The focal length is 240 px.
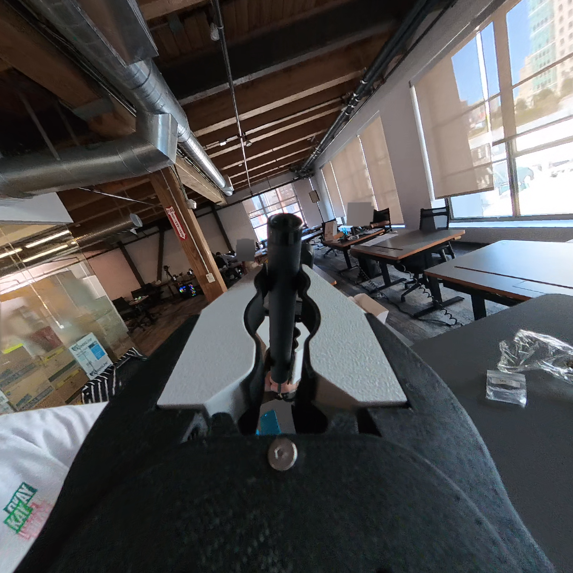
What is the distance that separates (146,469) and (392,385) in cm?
6.2

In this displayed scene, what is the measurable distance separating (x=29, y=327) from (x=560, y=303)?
3.590 metres

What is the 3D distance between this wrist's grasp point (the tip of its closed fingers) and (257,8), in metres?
3.547

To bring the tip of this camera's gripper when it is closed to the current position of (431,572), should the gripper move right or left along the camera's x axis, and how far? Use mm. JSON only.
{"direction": "right", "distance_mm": 24}

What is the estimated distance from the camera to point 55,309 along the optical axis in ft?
8.762

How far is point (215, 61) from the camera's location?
8.780ft

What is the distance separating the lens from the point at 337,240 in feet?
14.651

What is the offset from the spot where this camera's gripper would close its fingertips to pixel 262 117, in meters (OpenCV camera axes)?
(-0.439, -3.041, 4.197)

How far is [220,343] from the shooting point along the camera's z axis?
81 millimetres

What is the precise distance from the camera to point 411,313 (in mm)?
2729

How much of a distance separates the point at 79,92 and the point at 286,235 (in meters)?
2.712

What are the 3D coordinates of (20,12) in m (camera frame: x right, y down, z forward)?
(-1.459, -1.500, 1.317)

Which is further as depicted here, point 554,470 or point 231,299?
point 554,470

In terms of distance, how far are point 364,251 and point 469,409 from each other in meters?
2.913

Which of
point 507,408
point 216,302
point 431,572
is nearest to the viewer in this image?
point 431,572

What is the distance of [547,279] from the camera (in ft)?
4.427

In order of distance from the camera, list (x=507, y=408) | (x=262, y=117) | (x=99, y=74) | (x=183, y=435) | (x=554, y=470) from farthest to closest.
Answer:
(x=262, y=117) > (x=99, y=74) > (x=507, y=408) > (x=554, y=470) > (x=183, y=435)

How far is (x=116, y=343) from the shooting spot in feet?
10.870

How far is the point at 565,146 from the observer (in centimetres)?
265.5

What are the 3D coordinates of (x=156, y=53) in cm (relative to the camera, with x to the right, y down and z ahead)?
(-84.6, -151.9, 156.5)

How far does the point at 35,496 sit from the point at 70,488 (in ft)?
1.261

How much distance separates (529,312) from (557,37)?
388.8cm

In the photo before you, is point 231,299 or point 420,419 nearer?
point 420,419

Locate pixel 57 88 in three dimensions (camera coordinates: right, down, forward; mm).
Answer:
(-1630, -1407, 1711)

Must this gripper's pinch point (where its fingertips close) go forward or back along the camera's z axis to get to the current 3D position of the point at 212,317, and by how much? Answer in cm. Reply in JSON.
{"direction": "back", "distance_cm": 6.0}

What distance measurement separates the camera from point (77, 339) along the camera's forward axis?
2.770 meters

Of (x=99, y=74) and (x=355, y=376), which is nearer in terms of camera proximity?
(x=355, y=376)
